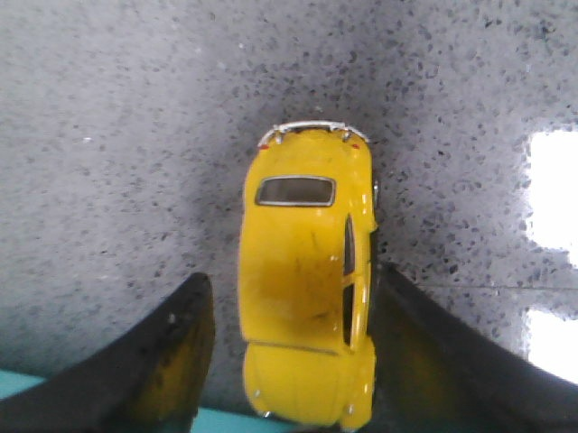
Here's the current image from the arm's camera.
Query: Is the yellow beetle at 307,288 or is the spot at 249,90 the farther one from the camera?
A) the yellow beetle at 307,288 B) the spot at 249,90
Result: B)
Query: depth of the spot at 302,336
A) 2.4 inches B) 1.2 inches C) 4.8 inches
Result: C)
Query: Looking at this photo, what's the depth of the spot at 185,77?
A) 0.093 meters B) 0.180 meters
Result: B)
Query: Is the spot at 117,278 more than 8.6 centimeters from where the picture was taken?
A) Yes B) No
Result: A)
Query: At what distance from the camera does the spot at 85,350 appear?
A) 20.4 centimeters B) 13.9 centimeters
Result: A)
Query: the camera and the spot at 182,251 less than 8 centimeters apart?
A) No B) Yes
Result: A)
